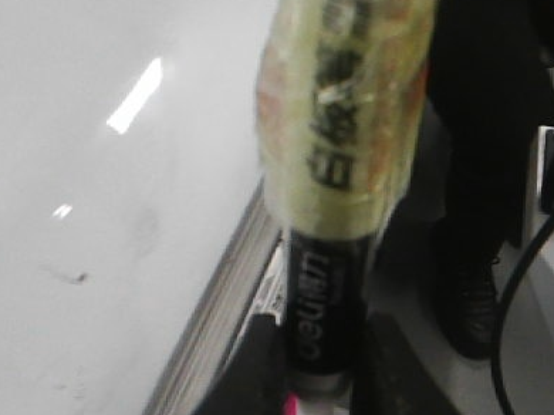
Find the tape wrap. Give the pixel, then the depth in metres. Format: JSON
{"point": [344, 94], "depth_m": 0.079}
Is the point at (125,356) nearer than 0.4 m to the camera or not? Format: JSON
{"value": true}
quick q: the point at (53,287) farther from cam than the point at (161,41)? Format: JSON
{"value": false}
